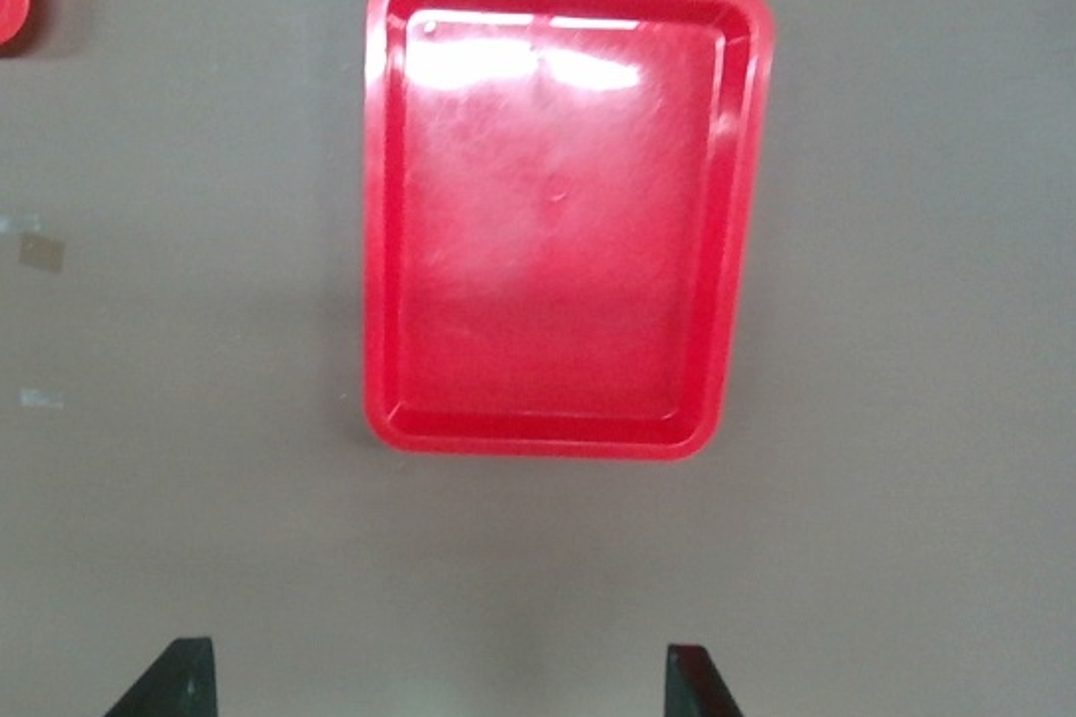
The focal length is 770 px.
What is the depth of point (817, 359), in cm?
59.2
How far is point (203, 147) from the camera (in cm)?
53.4
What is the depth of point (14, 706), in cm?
66.1
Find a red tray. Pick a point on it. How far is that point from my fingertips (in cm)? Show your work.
Where the fingertips would meet: pixel (447, 660), depth ≈ 16.4 cm
Red tray: pixel (565, 115), depth ≈ 53.3 cm
Forward = object depth - fingertip depth = 53.3 - 16.4 = 36.9 cm
Right of the fingertips ≈ 5.8 cm
Down from the fingertips ≈ -24.5 cm
Straight-line distance = √(forward² + right² + down²) = √(36.9² + 5.8² + (-24.5)²) = 44.7 cm
